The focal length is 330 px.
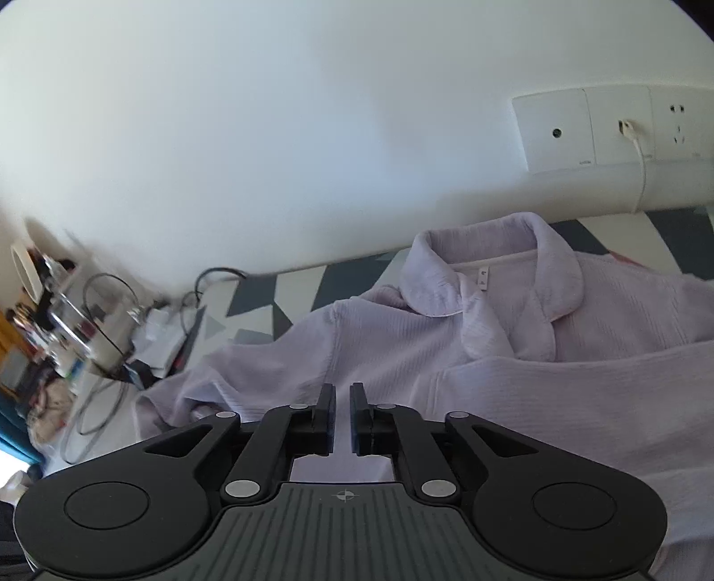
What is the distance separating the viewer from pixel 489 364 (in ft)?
0.69

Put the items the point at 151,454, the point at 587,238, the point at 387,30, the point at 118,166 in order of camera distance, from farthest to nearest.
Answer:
the point at 118,166
the point at 587,238
the point at 387,30
the point at 151,454

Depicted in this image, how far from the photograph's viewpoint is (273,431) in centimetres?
8.0

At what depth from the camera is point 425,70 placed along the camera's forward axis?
26.5 centimetres

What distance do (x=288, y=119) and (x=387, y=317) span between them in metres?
0.26

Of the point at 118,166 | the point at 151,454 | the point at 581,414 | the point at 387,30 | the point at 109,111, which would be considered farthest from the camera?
the point at 118,166

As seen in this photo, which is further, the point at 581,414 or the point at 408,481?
the point at 581,414

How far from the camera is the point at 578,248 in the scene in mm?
284

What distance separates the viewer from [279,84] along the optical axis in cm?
31.5

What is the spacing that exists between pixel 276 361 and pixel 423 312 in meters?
0.16

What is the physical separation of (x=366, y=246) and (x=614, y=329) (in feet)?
1.10

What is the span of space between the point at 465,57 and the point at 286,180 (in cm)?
27.4

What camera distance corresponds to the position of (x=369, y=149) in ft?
1.17

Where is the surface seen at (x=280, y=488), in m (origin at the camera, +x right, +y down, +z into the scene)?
(-0.011, 0.034, 0.057)

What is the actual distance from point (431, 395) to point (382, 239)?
0.867 feet

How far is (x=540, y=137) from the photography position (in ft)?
0.89

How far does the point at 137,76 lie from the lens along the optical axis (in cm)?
32.0

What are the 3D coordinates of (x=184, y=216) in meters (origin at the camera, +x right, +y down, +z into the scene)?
(-0.268, -0.164, 0.520)

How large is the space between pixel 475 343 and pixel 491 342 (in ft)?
0.04

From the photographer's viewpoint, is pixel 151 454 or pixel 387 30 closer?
pixel 151 454

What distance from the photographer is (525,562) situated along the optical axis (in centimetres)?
3.4

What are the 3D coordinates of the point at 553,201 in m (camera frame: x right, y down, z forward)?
(0.248, -0.127, 0.318)

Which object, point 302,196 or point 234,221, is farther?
point 234,221
